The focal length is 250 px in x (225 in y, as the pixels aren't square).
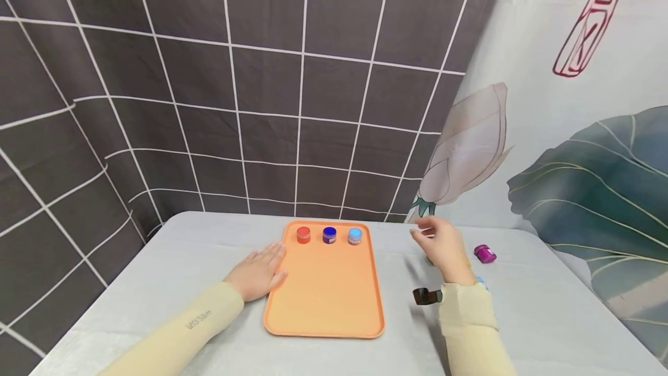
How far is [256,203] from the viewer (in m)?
0.651

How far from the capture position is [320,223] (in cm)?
65.5

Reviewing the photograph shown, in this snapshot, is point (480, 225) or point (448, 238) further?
point (480, 225)

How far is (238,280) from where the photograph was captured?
0.444 metres

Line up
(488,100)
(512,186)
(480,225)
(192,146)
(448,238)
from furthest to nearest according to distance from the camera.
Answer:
(480,225) > (512,186) > (192,146) > (488,100) > (448,238)

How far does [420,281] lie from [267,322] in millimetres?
322

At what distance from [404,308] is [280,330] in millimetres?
232

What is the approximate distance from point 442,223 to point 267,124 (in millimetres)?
404

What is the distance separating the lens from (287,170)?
58.8 cm

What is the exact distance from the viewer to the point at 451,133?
1.767 ft

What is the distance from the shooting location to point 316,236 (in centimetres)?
62.3

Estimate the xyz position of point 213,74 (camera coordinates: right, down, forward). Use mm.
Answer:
(-217, -233, 453)

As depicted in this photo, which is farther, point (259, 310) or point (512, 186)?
point (512, 186)

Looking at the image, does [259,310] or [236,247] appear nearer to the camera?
[259,310]

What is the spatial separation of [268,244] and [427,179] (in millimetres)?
430

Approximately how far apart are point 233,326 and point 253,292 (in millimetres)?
64

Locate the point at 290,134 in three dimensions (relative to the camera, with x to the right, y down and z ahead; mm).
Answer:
(-88, -129, 536)

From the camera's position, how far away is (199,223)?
0.632 metres

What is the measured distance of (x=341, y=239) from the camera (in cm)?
61.3

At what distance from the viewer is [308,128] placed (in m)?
0.529

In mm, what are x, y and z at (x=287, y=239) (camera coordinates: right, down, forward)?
(-104, 137, 590)

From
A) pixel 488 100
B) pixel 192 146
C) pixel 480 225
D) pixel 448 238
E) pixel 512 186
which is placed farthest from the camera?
pixel 480 225

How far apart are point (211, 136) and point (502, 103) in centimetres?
61.2
